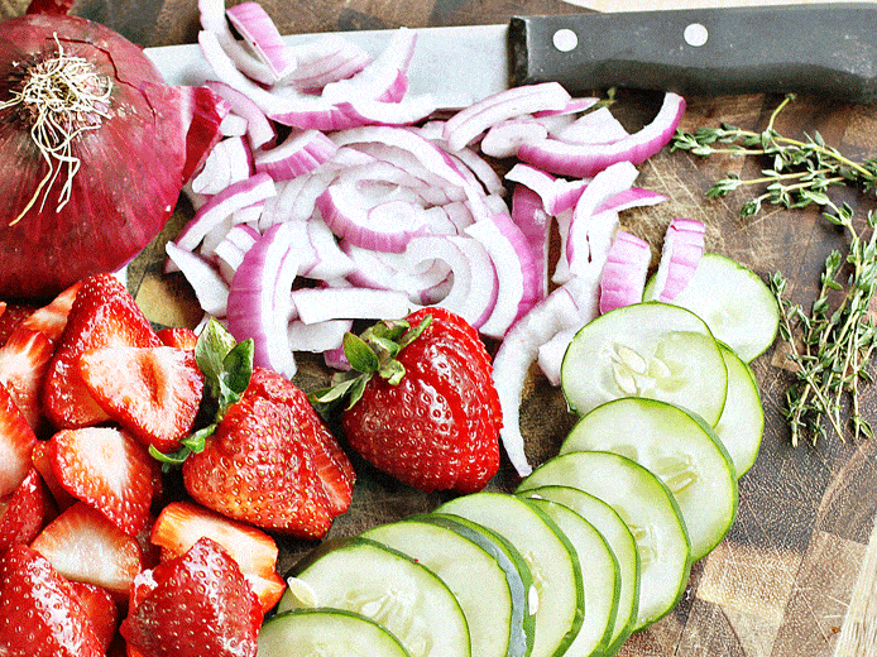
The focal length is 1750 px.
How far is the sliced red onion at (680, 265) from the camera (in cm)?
49.5
